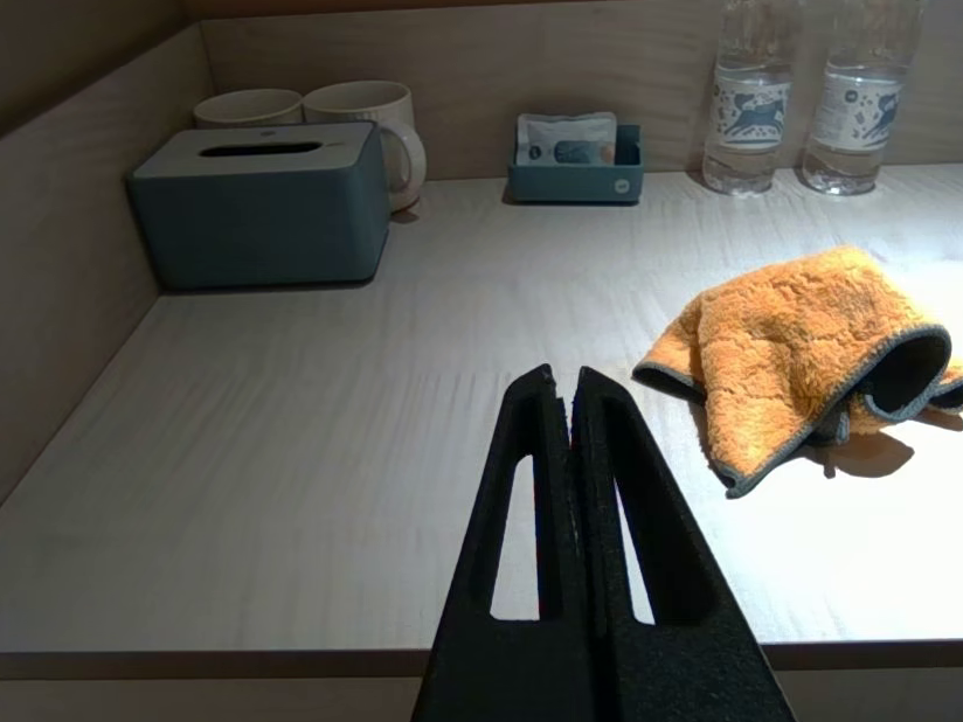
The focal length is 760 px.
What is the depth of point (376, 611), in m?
0.332
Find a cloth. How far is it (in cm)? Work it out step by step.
Position in the image: (805, 348)
Endpoints: (761, 268), (830, 443)
Apparent span = sqrt((830 - 761)^2 + (443 - 268)^2) = 188 px
Physical span: about 10.1 cm
Depth = focal length * physical span / apparent span = 760 * 10.1 / 188 = 40.8 cm
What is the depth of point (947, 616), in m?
0.316
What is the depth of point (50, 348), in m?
0.440
